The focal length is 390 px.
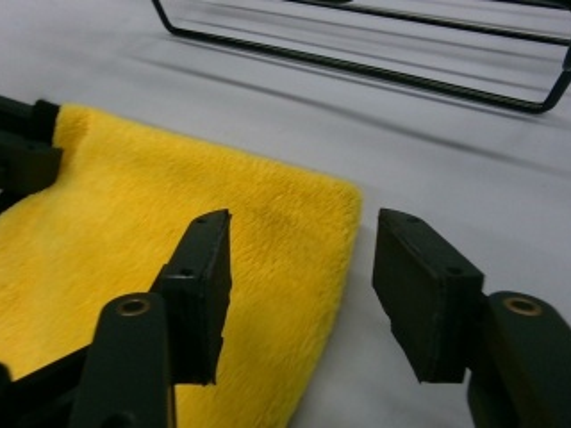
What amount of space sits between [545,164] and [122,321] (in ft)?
0.493

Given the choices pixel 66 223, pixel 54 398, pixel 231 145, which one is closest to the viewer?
pixel 54 398

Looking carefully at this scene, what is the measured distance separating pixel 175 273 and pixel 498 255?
0.108 metres

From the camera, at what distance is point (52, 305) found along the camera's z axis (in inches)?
4.78

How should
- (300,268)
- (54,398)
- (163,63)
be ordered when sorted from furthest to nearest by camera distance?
(163,63) → (300,268) → (54,398)

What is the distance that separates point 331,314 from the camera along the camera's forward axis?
0.106 meters

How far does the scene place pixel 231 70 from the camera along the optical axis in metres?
0.200

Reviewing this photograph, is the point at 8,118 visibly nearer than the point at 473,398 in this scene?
No

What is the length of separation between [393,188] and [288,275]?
62mm

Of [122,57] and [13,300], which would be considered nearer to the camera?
[13,300]

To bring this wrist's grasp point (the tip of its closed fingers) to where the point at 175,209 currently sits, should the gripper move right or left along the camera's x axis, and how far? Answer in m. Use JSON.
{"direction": "left", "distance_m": 0.044}

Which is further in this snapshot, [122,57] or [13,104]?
[122,57]

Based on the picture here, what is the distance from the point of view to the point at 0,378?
5.2 centimetres

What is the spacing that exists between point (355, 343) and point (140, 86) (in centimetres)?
17.1

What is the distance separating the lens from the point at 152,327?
59 millimetres

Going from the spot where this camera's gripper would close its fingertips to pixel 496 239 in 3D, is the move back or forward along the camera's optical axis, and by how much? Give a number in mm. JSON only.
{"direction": "forward", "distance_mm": 19}

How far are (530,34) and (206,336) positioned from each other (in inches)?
7.59

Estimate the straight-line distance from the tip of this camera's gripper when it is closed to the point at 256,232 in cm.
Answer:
1.7

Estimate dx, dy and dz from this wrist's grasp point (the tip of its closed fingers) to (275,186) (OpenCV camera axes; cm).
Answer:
(-0.8, -1.6, 1.7)

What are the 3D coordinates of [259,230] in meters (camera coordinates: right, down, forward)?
(-0.008, 0.005, 0.123)

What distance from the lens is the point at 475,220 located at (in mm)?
137

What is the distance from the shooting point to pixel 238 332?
0.332 ft

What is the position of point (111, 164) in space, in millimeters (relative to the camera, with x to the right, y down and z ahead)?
(-73, -21, 159)

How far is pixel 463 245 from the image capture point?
0.133 m

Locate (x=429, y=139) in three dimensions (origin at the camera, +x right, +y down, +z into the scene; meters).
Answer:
(0.057, -0.030, 0.157)

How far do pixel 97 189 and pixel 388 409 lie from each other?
132 millimetres

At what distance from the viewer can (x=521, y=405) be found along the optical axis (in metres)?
0.055
